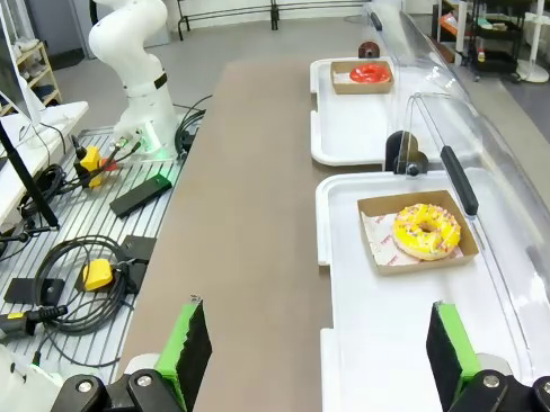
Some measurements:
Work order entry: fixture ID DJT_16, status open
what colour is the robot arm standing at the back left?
White
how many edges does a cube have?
12 edges
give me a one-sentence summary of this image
A robot workspace with a brown work surface, two donuts in cardboard trays on white trays with clear covers, a white robot arm and coiled cables at left, and gripper fingers in the foreground.
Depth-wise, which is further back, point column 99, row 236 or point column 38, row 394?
point column 99, row 236
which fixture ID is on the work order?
The fixture ID is DJT_16.
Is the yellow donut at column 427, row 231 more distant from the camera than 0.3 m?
Yes
